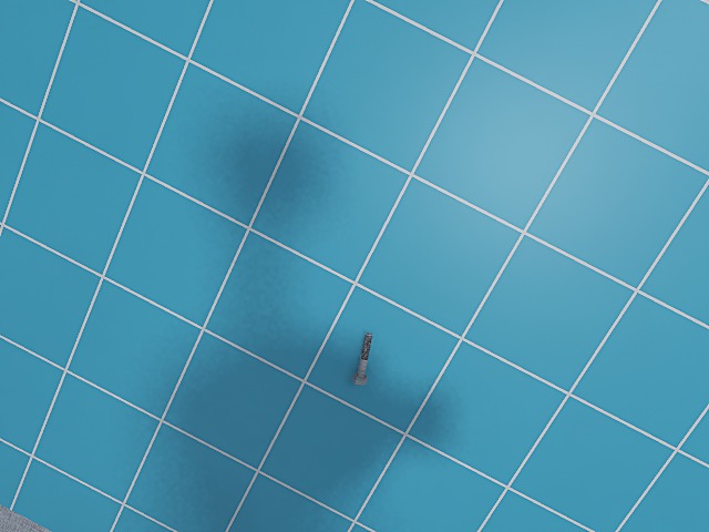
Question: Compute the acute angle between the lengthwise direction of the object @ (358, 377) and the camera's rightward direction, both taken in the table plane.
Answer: Around 79°.

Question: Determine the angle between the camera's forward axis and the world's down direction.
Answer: Around 12°.

